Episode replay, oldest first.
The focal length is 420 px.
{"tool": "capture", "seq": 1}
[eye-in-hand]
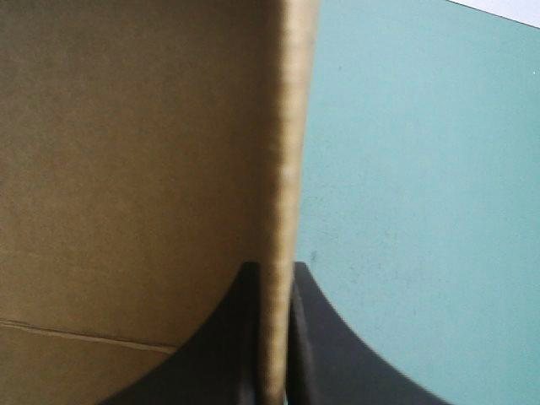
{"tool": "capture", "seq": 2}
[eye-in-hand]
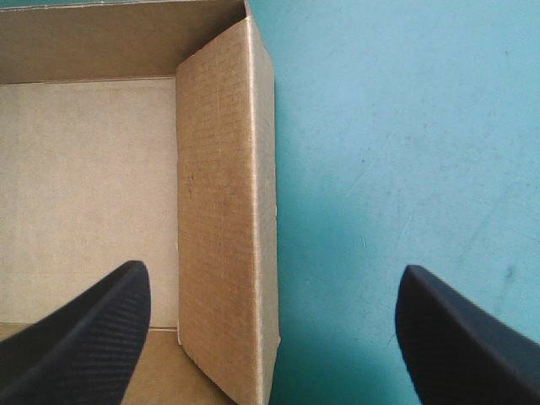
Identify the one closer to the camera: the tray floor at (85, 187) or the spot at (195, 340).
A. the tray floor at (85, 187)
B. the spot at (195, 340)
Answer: B.
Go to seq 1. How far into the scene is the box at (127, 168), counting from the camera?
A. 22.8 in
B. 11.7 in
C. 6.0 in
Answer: C.
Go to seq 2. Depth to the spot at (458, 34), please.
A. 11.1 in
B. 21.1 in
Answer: A.
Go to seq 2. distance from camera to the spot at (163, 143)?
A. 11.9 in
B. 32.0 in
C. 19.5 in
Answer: A.
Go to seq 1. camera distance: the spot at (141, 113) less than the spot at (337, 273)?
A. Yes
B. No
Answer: A.
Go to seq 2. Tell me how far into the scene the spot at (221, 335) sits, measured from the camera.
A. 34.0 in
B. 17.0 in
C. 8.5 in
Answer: C.
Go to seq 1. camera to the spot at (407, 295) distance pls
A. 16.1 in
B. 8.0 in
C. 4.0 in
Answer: A.
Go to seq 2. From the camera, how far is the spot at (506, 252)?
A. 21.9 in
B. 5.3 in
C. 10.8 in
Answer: C.
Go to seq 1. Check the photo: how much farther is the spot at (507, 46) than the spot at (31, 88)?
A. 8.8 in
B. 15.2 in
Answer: B.
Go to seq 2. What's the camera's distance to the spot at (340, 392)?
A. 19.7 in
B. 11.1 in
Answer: B.
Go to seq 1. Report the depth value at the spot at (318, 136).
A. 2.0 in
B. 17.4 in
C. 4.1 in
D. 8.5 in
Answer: B.
